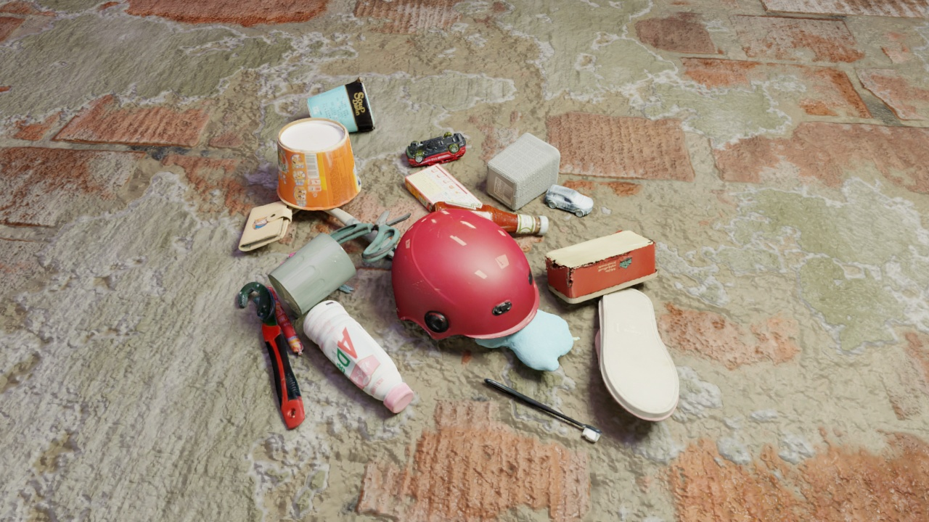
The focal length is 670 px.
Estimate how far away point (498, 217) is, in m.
1.12
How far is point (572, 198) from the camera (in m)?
1.21
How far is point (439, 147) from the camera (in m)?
1.29
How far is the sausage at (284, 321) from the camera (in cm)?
103.1
